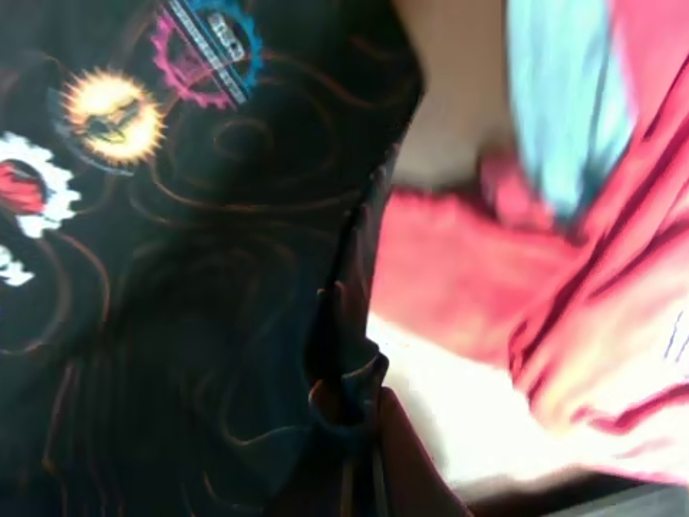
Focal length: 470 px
Question: How much depth separates pixel (59, 61) from pixel (497, 316)?
Answer: Approximately 2.4 inches

Question: How much depth separates pixel (220, 53) from the red shirt at (650, 287)?
Answer: Approximately 1.4 inches

Question: Please give distance of pixel (59, 61) from pixel (497, 316).
Answer: Approximately 8.5 inches

Question: Could you estimate how far pixel (672, 145) is from the camera?
Answer: Approximately 7.3 inches

Question: Pixel (587, 76) closer than 3 inches to the lens?
Answer: No

Question: How far is the red shirt at (650, 287) located from pixel (521, 203)?
Answer: Approximately 3.0 inches

Question: Can you tell how far pixel (444, 226) is from the camera?
Answer: Approximately 8.3 inches

Question: i need the depth for pixel (521, 203)
Answer: Approximately 7.9 inches

